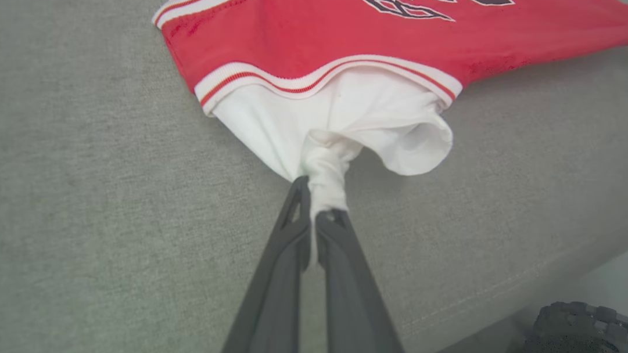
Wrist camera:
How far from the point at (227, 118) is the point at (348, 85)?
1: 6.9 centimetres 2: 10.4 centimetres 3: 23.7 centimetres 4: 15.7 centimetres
1
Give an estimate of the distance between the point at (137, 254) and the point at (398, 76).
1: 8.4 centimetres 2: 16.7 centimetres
2
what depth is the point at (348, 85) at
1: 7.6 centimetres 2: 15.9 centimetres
2
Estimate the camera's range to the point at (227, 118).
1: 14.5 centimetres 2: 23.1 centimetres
1
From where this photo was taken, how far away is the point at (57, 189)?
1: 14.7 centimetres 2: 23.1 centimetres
1
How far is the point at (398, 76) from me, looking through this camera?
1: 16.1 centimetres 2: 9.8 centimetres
1
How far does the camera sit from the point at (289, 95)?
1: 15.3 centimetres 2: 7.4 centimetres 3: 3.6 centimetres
1
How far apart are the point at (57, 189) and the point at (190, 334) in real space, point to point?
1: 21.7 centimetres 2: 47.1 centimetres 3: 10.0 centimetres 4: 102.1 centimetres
3
